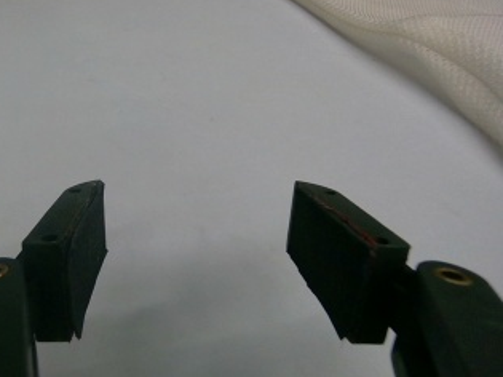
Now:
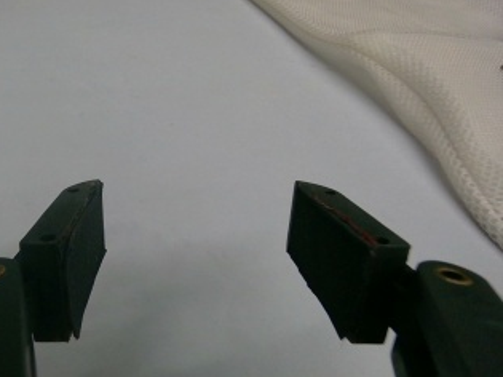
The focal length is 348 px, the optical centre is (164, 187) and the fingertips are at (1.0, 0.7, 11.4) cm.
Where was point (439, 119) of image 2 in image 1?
out of view
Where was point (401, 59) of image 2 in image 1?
[458, 43]
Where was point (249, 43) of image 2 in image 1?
[288, 38]
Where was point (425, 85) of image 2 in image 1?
[488, 68]
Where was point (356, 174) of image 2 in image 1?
[408, 166]
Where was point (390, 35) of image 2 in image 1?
[443, 19]
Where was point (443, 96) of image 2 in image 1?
out of view
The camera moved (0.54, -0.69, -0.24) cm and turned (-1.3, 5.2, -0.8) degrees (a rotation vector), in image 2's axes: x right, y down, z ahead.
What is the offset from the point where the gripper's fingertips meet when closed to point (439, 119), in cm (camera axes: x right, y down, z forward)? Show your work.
Same point in image 1: out of view, so can't triangulate
Depth ≈ 21.8 cm
Right of the camera ≈ 17.5 cm
Down from the camera ≈ -4.3 cm
Offset = (right, down, depth) - fingertips = (17.5, -4.3, 21.8) - (1.0, 0.7, 11.4) = (16.5, -5.0, 10.4) cm
Would the fingertips close on that exact spot? no
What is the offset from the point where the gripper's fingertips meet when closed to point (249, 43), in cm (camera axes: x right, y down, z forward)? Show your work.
Same point in image 1: (288, 38)
Lens distortion: small
Without the rotation = (288, 38) rotated by (1.3, -5.2, 0.8) degrees = (257, 34)
Shift in y = 34 - 43 = -9 px, too small to triangulate
Depth ≈ 28.1 cm
Right of the camera = (x - centre x) * depth / focal length = (249 - 164) * 28.1 / 348 = 6.9 cm
Down from the camera = (y - centre y) * depth / focal length = (43 - 187) * 28.1 / 348 = -11.6 cm
Offset = (right, down, depth) - fingertips = (6.9, -11.6, 28.1) - (1.0, 0.7, 11.4) = (5.9, -12.3, 16.7) cm
Would the fingertips close on that exact spot? no
